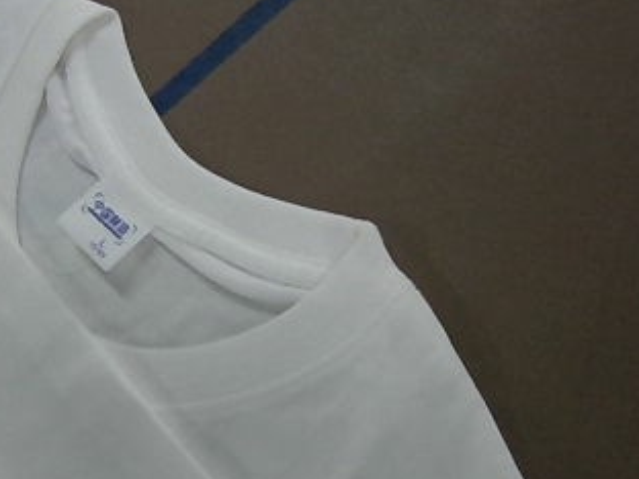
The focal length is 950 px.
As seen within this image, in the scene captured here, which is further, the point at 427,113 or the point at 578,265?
the point at 427,113

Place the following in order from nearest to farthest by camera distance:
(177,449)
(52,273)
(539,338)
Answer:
1. (539,338)
2. (177,449)
3. (52,273)

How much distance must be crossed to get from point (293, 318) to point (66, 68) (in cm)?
14.2

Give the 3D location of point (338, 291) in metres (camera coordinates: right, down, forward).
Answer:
(0.006, 0.017, 0.313)

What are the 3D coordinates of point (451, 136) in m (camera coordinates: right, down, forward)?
(0.045, -0.035, 0.322)

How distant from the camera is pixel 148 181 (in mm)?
347

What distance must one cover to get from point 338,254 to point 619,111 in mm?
102

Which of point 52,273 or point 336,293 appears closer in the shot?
point 336,293

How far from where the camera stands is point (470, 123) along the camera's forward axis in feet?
1.052

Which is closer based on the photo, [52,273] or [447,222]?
[447,222]

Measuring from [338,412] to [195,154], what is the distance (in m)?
0.111

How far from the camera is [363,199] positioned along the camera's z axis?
32.4 cm

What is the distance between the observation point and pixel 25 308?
348 millimetres

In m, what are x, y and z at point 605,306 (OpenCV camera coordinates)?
(0.087, 0.020, 0.291)

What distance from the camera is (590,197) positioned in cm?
30.2

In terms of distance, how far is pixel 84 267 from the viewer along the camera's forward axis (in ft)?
1.135

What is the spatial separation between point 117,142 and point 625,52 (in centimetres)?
18.3

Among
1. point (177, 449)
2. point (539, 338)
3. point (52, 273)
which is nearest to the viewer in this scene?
point (539, 338)

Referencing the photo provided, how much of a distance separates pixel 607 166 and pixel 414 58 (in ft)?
0.253

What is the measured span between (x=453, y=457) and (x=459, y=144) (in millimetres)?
103

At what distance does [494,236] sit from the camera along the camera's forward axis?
307mm

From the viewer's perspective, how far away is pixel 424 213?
0.317m

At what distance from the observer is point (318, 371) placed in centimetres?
30.9
